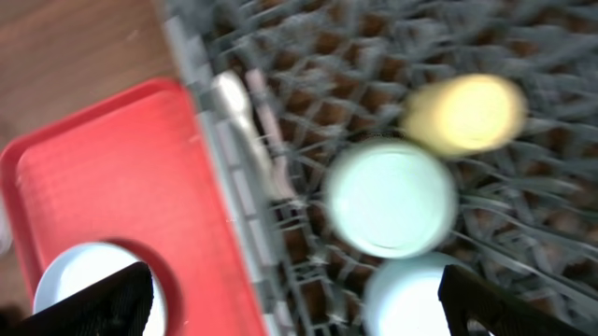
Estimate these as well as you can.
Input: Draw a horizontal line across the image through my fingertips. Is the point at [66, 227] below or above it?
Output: In the image, the point at [66, 227] is above the fingertips.
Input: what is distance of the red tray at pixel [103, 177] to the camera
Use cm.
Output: Looks like 40.0cm.
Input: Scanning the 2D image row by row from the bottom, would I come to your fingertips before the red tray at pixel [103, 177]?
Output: Yes.
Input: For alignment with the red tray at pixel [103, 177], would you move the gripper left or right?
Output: The answer is left.
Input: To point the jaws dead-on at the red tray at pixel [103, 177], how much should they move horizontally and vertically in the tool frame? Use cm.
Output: You'd move 25.8cm to the left and 10.8cm down.
